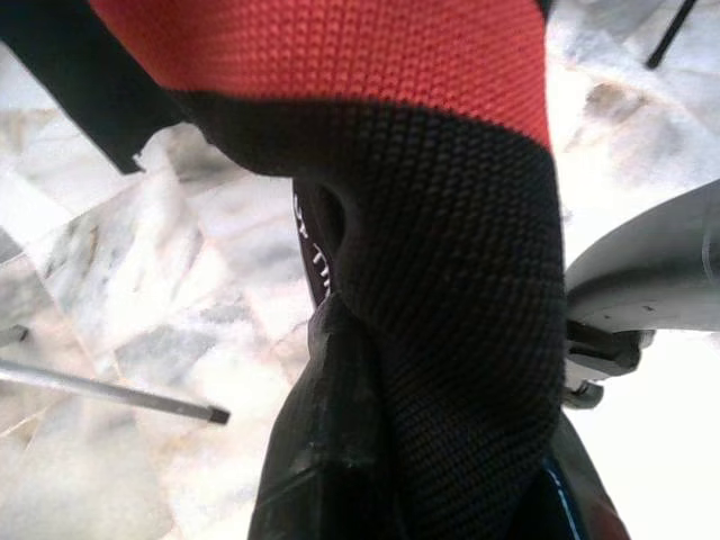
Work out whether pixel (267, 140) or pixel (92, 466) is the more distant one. Pixel (92, 466)
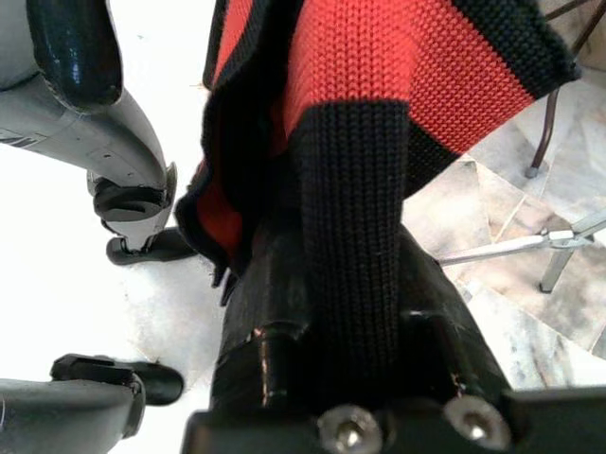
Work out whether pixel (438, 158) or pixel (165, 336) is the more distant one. Pixel (165, 336)
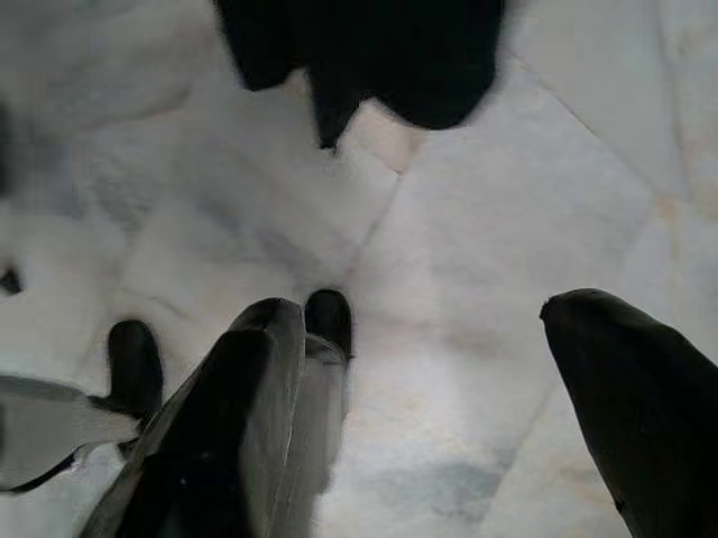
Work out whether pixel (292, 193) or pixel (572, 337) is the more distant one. Pixel (292, 193)
